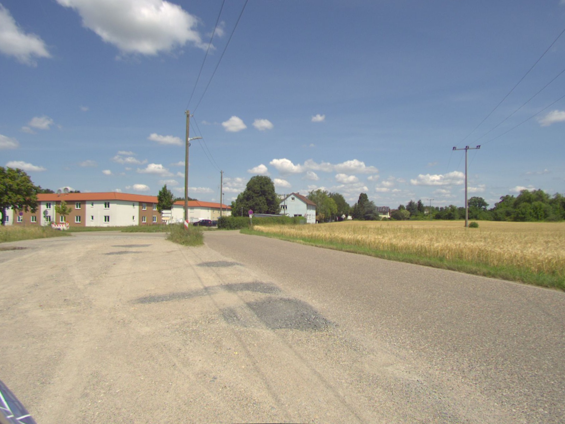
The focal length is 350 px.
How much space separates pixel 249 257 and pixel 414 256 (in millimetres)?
5582

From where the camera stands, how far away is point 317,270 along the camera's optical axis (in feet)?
31.0

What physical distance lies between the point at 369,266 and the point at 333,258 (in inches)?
92.2

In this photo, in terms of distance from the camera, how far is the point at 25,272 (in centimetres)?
1006

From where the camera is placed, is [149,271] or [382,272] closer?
[382,272]

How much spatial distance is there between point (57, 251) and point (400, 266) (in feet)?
53.1

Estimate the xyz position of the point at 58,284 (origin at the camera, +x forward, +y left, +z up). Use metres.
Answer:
(7.99, 5.16, -1.62)

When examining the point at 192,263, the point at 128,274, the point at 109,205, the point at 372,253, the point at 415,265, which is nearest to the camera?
the point at 128,274

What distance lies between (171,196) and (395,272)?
46807 millimetres

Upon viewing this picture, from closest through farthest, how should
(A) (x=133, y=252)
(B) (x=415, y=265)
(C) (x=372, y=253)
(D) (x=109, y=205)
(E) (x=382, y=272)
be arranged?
(E) (x=382, y=272)
(B) (x=415, y=265)
(C) (x=372, y=253)
(A) (x=133, y=252)
(D) (x=109, y=205)

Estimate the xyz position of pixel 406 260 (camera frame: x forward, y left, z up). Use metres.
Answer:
(10.86, -3.79, -1.44)

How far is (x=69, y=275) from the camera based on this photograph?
930cm

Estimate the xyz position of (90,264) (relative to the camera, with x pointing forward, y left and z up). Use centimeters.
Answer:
(1190, 658, -174)

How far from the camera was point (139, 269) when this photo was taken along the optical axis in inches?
405

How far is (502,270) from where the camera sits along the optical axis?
8.15 metres

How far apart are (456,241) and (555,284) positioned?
5.97 metres

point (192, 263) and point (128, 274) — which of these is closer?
point (128, 274)

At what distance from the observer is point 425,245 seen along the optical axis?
1235cm

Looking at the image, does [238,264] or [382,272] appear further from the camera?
[238,264]

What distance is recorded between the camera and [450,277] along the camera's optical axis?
7.92 metres

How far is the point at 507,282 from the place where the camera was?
7.23 m

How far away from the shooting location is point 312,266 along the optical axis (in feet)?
33.0

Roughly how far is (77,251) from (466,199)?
55.0 m
